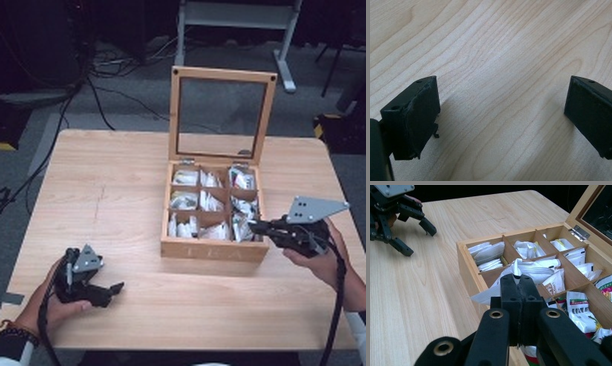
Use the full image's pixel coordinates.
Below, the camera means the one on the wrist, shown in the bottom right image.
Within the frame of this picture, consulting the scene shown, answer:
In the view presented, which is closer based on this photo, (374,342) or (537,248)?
(374,342)

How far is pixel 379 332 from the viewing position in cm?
24.1

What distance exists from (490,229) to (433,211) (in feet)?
0.581

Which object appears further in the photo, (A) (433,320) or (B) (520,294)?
(A) (433,320)

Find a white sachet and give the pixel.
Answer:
(538, 269)

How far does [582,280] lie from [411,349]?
259 mm

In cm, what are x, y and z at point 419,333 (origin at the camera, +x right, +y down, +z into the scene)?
(-10.2, 8.3, 24.3)

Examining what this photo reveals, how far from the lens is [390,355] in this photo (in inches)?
8.73

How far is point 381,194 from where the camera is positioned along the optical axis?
0.961 feet

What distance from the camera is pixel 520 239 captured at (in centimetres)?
30.4

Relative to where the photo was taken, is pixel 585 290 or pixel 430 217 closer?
pixel 585 290

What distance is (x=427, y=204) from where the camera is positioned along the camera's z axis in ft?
1.637

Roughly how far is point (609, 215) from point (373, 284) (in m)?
1.984

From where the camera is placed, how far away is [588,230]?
11.60 inches

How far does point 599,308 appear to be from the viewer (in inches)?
8.56

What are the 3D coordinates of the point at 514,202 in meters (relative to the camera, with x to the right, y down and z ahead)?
(0.078, -0.245, 0.546)

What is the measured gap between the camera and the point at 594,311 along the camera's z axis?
22.6 cm
